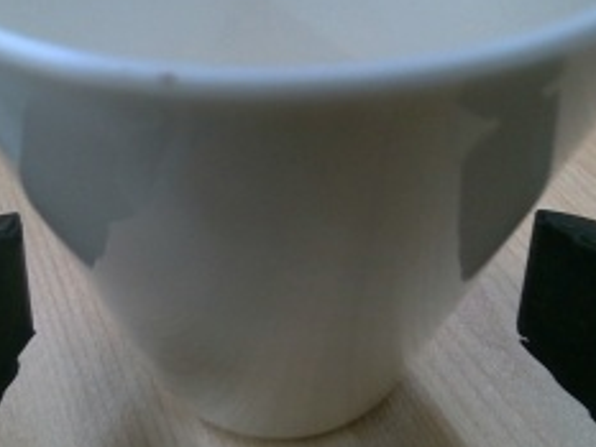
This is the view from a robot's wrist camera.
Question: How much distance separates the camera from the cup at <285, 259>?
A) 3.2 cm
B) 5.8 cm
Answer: B

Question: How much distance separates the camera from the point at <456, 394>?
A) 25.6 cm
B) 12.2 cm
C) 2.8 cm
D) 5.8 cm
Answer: B

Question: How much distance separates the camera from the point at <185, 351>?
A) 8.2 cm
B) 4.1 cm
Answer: A

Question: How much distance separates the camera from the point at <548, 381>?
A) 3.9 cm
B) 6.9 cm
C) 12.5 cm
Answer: C

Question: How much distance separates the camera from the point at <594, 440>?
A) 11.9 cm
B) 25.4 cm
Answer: A

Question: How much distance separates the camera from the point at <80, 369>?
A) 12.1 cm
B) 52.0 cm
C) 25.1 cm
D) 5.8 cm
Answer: A

